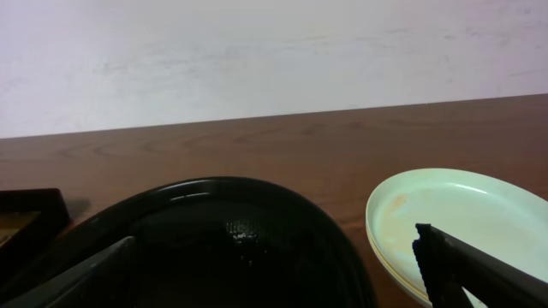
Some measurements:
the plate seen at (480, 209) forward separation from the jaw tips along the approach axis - 18.1 centimetres
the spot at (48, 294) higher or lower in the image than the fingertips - Lower
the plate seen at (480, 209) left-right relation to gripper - Right
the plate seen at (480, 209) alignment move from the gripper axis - 23.0 centimetres right, then 11.2 centimetres down
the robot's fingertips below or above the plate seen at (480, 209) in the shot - Below
